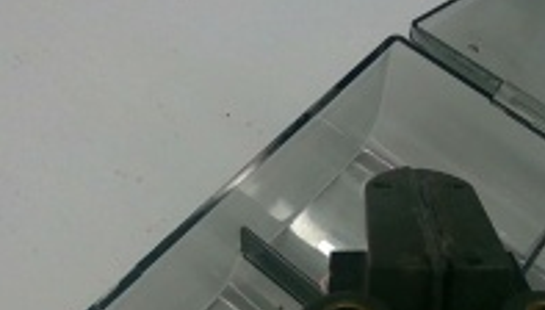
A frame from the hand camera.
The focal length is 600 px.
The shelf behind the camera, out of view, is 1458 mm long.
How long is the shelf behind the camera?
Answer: The shelf behind the camera is 1458 mm long.
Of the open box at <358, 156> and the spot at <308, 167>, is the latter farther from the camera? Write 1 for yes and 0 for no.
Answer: 0
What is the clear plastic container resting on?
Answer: The clear plastic container is on a plain, pale surface.
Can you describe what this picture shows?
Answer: It shows part of an open, clear plastic case with a divider on a pale surface, with a dark gripper part at the bottom right.
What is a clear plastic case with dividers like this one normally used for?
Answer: Storing and sorting small items
